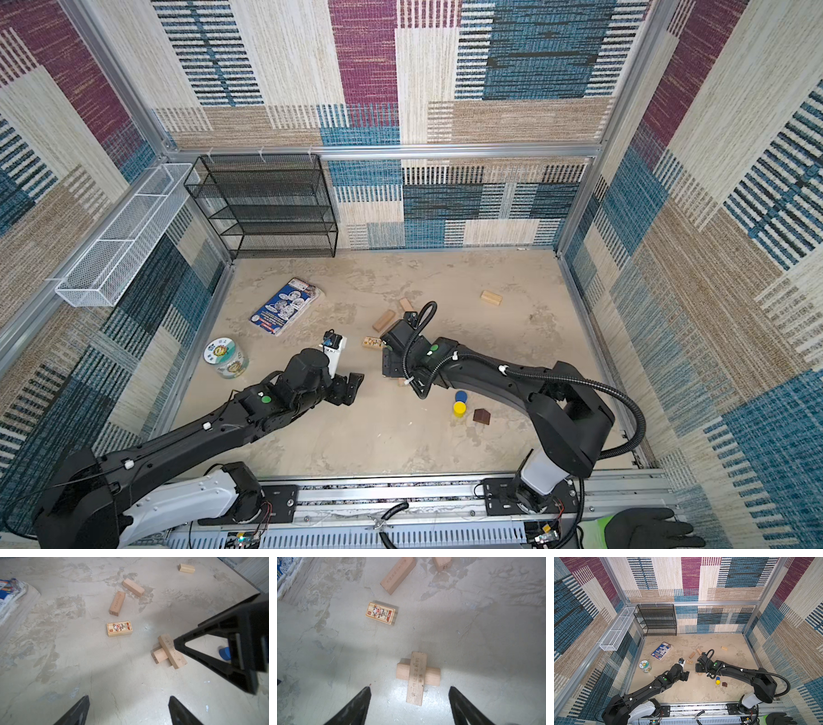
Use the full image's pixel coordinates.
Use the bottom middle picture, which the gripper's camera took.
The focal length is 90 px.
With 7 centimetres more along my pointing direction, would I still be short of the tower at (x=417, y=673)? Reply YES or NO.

NO

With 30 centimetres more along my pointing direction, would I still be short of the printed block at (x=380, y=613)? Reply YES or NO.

NO

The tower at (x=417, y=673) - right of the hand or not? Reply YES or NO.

YES

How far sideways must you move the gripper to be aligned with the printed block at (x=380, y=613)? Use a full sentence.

With respect to the gripper tips, the lateral displacement of the printed block at (x=380, y=613) is 5.3 centimetres to the left.

